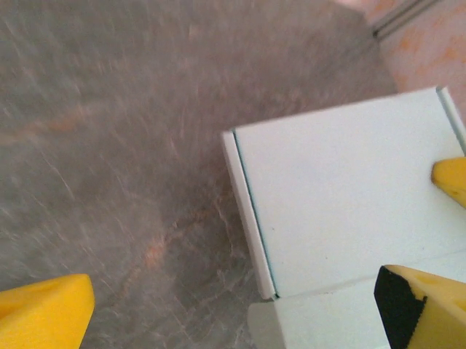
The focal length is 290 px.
(1) Distance from the end of the fingers to the box at column 349, row 196, please.
1: 193 mm 2: 107 mm
Solution: 2
